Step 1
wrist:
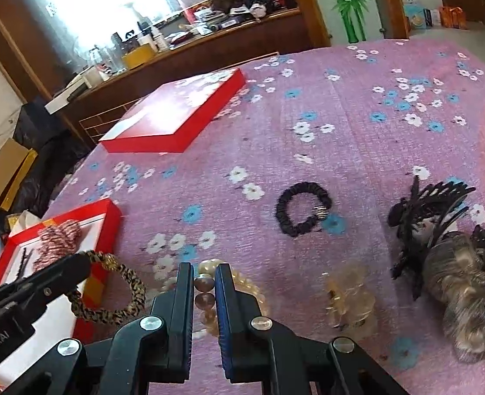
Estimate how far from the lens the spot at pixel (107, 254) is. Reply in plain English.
The distance from the camera to the spot at pixel (107, 254) comes out to 0.171 metres.
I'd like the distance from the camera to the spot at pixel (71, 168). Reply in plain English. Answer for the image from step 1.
The spot at pixel (71, 168) appears at a camera distance of 1.076 metres.
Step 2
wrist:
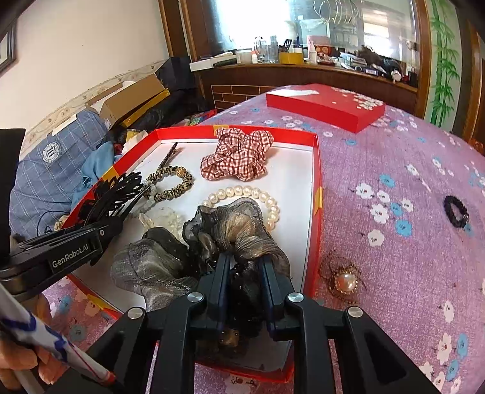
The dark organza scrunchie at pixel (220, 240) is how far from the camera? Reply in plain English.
From the viewpoint of this photo, the dark organza scrunchie at pixel (220, 240) is 0.117 metres away.
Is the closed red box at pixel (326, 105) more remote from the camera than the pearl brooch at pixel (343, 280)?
Yes
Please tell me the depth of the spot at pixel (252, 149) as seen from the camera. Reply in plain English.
The spot at pixel (252, 149) lies at roughly 0.205 metres from the camera.
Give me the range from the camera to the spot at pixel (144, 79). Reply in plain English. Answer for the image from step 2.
The spot at pixel (144, 79) appears at a camera distance of 0.803 metres.
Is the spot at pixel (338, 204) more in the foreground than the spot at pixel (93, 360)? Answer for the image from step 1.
No
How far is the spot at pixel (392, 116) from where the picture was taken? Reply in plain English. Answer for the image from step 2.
In camera coordinates, the spot at pixel (392, 116) has a depth of 0.382 metres.
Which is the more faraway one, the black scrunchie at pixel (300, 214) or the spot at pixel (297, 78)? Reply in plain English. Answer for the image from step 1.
Between the black scrunchie at pixel (300, 214) and the spot at pixel (297, 78), the object deeper in the scene is the spot at pixel (297, 78).
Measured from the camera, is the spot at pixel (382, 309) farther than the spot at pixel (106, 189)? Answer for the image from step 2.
No
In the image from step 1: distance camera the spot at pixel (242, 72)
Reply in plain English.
From where the picture was taken, the spot at pixel (242, 72) is about 0.558 metres away.
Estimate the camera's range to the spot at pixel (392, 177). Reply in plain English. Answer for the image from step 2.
The spot at pixel (392, 177) is at a depth of 0.206 metres.
